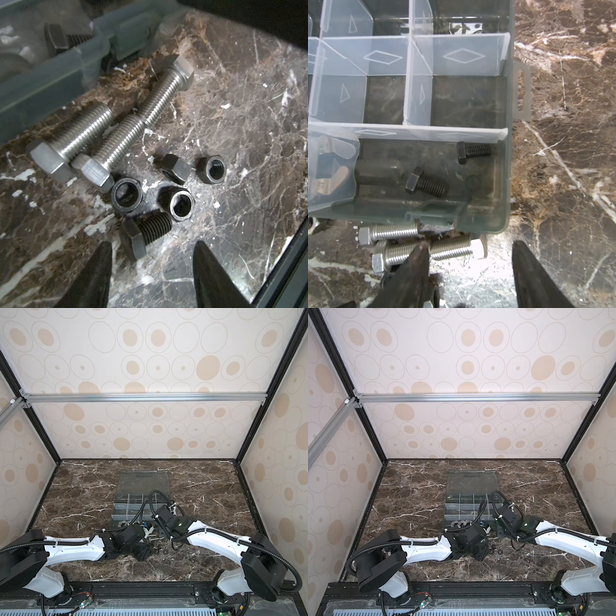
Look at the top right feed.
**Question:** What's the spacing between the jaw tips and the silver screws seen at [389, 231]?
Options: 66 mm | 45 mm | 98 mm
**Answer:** 98 mm

